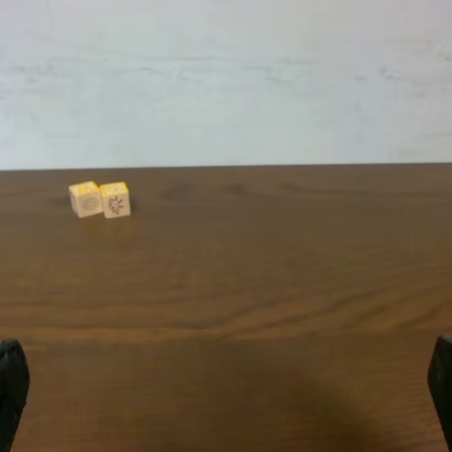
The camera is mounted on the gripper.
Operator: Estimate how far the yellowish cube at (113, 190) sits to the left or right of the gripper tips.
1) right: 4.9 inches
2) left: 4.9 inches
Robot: 2)
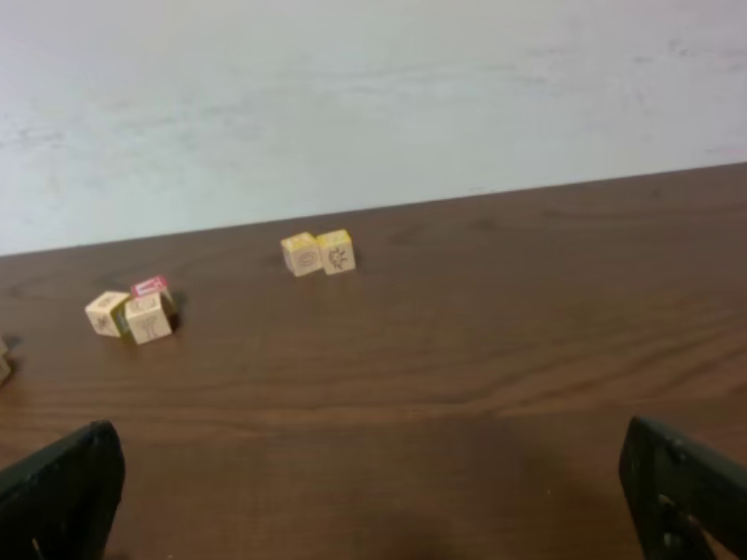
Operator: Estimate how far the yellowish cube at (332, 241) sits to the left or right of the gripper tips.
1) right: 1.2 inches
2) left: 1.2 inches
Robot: 2)
